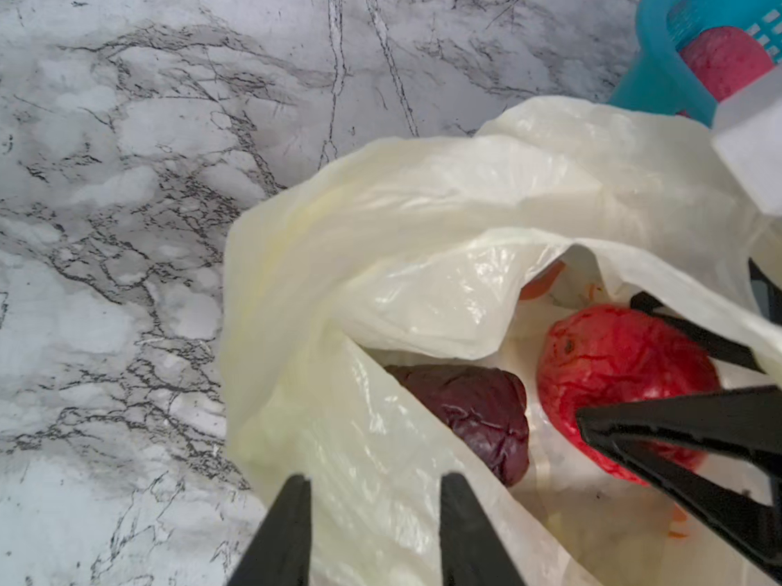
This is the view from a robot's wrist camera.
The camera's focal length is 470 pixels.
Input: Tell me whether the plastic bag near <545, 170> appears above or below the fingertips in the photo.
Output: above
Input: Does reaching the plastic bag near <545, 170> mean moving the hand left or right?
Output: right
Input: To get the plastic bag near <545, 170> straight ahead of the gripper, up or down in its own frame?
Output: up
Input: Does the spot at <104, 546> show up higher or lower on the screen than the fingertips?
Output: lower
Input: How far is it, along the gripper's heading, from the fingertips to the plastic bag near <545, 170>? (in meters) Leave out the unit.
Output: 0.083
